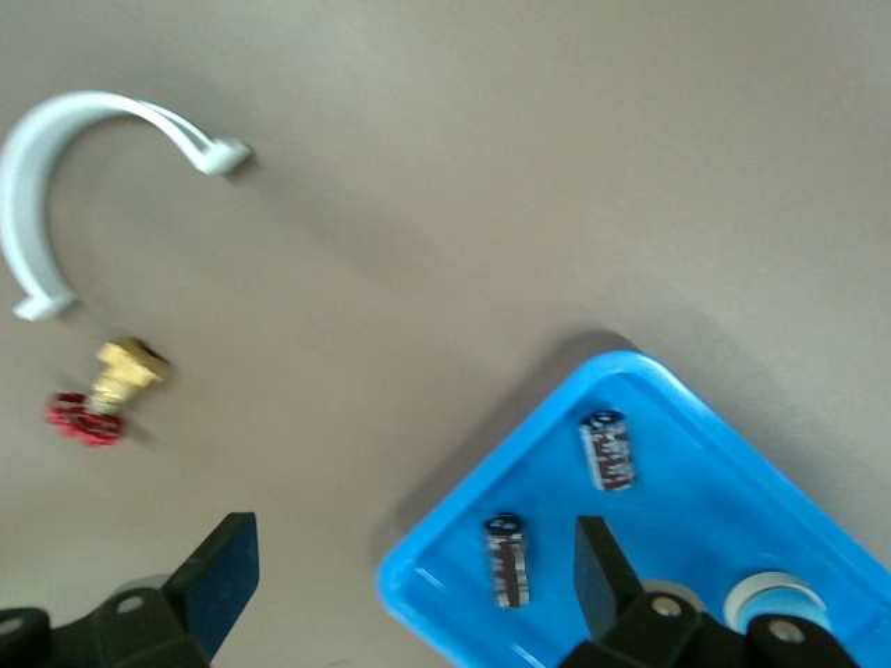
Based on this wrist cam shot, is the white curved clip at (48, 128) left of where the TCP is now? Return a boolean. true
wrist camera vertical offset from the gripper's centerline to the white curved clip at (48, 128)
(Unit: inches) up by 7.2 inches
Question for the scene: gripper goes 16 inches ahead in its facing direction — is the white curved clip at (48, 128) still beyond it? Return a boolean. false
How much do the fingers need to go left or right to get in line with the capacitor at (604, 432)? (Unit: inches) right by 4.2 inches
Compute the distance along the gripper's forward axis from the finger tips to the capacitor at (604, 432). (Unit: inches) approx. 6.9 inches
